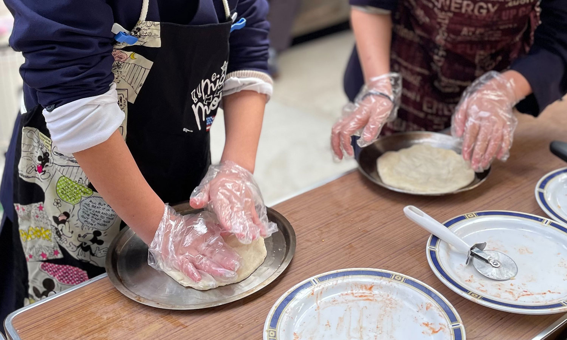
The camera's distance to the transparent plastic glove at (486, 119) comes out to 139.5 centimetres.
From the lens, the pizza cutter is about 113.5 centimetres away.
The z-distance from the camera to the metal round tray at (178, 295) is 109.5 centimetres.
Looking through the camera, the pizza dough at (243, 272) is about 112.4 centimetres away.
